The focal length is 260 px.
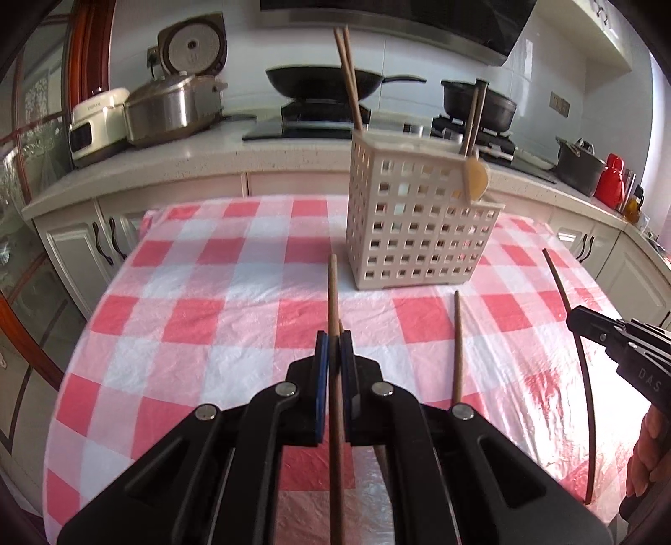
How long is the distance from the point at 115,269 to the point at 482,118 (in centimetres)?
107.7

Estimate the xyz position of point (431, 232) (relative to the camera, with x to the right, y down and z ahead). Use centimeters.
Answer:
(9.0, -4.0, 22.8)

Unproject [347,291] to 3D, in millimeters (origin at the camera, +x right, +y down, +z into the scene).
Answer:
(14, 16, 267)

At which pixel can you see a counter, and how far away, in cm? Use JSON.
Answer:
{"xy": [188, 163], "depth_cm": 36.2}

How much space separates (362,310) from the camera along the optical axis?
0.819 feet

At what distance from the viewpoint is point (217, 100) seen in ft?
1.967

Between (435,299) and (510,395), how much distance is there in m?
0.131

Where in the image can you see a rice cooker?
(191,46)

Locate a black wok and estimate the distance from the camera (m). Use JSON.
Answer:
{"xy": [322, 81], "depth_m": 0.466}

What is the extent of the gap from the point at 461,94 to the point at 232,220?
67.3 cm

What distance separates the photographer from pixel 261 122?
64.2cm

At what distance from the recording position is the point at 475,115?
0.231 meters

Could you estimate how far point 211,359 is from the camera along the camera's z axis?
194 mm

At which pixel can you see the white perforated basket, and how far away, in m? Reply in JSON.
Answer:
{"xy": [419, 234], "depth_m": 0.228}

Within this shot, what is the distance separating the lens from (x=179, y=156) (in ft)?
1.210

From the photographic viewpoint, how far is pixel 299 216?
38.8 centimetres

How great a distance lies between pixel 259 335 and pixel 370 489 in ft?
0.510

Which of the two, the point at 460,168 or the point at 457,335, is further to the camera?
the point at 457,335

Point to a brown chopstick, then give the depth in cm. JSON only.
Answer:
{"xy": [333, 293], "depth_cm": 16.7}

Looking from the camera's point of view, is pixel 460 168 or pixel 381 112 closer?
pixel 460 168

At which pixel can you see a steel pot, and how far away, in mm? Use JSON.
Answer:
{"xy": [168, 109], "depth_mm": 449}

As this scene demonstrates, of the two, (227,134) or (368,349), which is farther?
(227,134)

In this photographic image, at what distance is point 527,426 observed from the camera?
0.147 m
